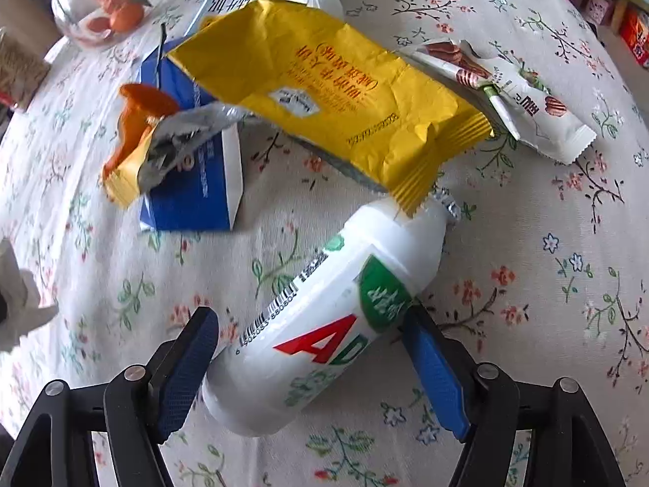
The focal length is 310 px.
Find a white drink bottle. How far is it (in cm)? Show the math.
Pixel: (368, 272)
Edge pixels: (297, 275), (369, 344)
Size in pixels = √((369 − 297)² + (344 − 275)²) = 100 px
True size ≈ 3.2 cm
Depth = focal length × true size ÷ size in pixels = 310 × 3.2 ÷ 100 = 9.9 cm
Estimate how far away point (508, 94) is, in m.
0.118
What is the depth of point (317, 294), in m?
0.093
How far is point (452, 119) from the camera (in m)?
0.097
